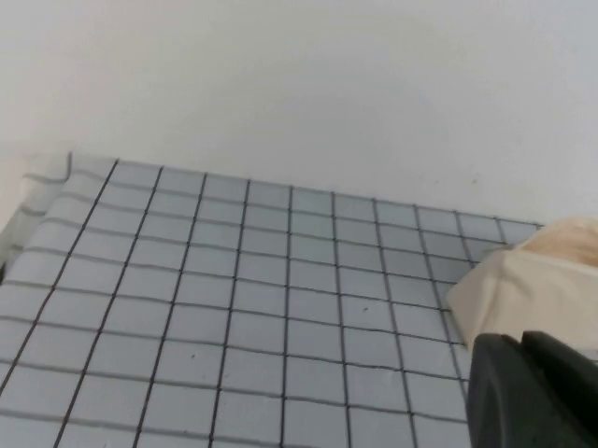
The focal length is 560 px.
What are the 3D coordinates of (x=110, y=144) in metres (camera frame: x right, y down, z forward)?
(-0.204, -0.097, 0.626)

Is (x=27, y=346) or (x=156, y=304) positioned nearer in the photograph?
(x=27, y=346)

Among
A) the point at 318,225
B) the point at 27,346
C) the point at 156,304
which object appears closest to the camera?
the point at 27,346

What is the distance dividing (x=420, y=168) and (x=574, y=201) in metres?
0.189

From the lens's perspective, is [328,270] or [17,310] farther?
[328,270]

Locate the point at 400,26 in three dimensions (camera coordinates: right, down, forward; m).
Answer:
(0.100, -0.196, 0.541)

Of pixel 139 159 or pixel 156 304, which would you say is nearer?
pixel 156 304

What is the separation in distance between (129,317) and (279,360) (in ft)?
0.420

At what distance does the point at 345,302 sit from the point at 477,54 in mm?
277

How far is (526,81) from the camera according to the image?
1.887 feet

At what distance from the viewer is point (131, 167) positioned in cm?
63.1

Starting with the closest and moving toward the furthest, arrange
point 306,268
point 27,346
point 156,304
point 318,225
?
point 27,346
point 156,304
point 306,268
point 318,225

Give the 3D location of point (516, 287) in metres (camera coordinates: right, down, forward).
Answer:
(0.177, 0.045, 0.457)

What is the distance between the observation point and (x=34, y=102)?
1.949ft

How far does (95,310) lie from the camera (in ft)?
1.523

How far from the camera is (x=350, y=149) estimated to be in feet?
2.059

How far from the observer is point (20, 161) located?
0.611m

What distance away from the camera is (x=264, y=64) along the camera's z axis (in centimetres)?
56.7

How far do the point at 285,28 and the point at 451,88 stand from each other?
0.180 m

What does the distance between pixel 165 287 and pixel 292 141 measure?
223mm

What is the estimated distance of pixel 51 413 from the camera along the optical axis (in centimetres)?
38.7

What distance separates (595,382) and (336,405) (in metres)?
0.358

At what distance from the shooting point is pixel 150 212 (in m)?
0.577
